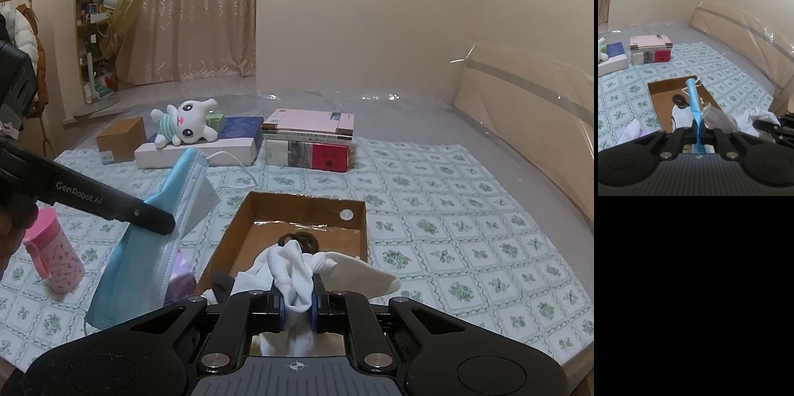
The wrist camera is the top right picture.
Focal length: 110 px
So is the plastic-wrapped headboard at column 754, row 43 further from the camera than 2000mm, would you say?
No.
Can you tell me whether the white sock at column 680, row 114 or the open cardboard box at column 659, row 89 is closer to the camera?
white sock
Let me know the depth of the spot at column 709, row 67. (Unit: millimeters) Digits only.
708
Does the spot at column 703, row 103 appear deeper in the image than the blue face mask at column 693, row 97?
Yes.
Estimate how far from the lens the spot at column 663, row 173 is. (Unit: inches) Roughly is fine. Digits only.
2
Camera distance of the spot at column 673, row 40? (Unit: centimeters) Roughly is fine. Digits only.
87
